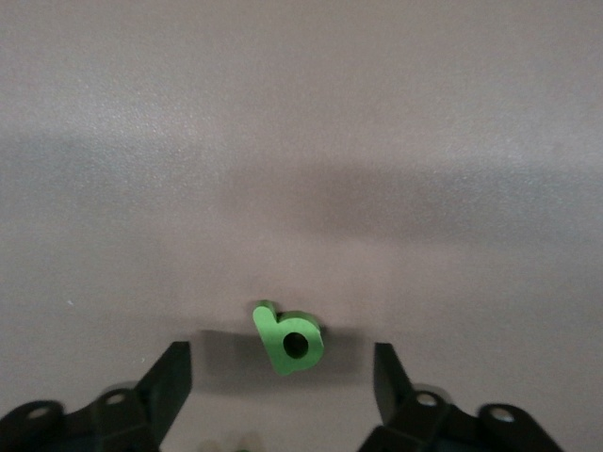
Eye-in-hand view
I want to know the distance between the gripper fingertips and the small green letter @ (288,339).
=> 0.6 inches.
